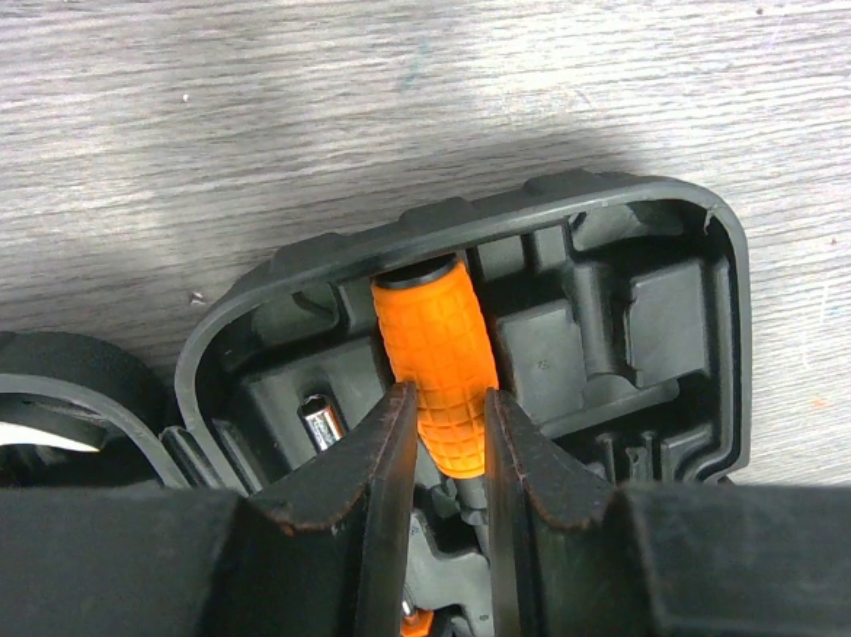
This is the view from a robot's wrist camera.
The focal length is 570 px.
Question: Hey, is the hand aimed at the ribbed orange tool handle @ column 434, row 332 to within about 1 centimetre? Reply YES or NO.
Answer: NO.

